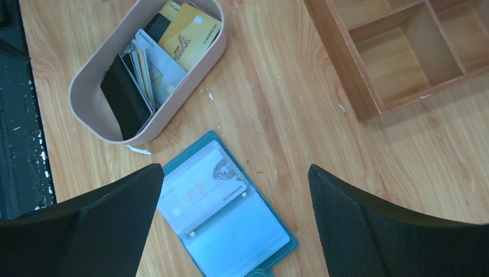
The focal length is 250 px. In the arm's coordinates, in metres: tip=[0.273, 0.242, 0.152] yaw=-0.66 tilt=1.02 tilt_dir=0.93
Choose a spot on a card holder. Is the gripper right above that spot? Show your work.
Card holder: pixel (236, 239)
Where the gripper would land: (240, 172)
Gap right in the image ≈ -0.004 m
Gap up in the image ≈ -0.069 m
Image right, in the arm's axes = (cos(yaw), sin(yaw)) = (cos(-0.66), sin(-0.66)) = (0.790, -0.613)
Image up, in the arm's axes = (-sin(yaw), cos(yaw)) = (0.613, 0.790)
Move = gap right × image right + gap up × image up = -0.004 × (0.790, -0.613) + (-0.069) × (0.613, 0.790) = (-0.045, -0.052) m
Target = tip + move = (0.273, 0.242) + (-0.045, -0.052) = (0.228, 0.190) m
Length of the move = √((-0.045)² + (-0.052)²) = 0.069 m
Lined up (within 0.02 m)? 0.069 ≥ 0.02, so no
